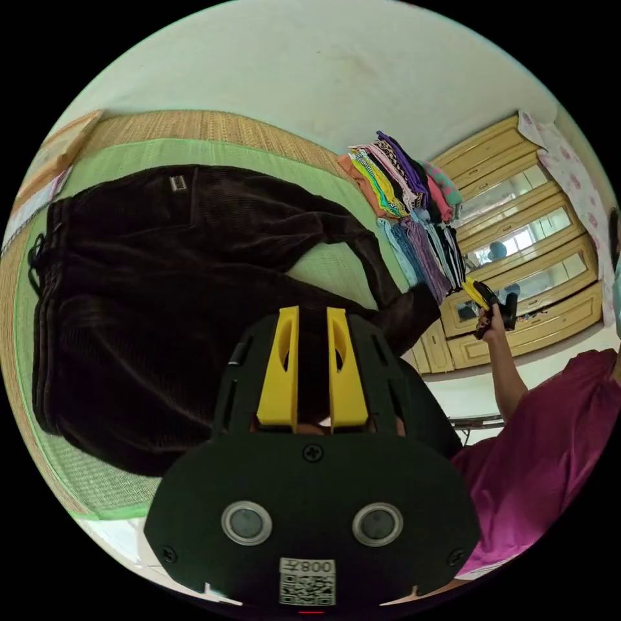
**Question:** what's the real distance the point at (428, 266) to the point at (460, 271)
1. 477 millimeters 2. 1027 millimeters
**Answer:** 1.

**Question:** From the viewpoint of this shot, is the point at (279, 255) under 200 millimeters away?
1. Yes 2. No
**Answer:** 2.

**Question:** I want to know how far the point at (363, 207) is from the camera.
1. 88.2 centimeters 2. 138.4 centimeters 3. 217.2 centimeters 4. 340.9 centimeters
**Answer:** 1.

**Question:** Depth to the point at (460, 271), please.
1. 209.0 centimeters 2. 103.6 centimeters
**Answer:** 2.

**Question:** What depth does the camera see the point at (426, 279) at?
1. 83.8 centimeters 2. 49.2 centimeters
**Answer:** 1.

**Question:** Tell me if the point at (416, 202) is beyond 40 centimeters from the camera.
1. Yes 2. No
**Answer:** 1.

